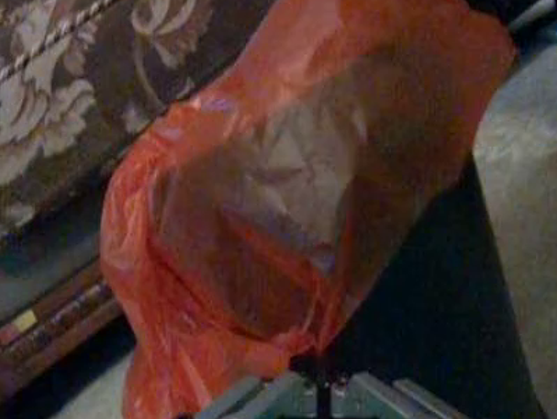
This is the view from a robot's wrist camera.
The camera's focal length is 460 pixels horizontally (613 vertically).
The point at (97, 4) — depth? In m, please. About 0.698 metres
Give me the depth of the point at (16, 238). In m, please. About 0.718 metres
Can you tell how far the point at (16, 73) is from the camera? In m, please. About 0.663 metres
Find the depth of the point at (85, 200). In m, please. About 0.775 metres
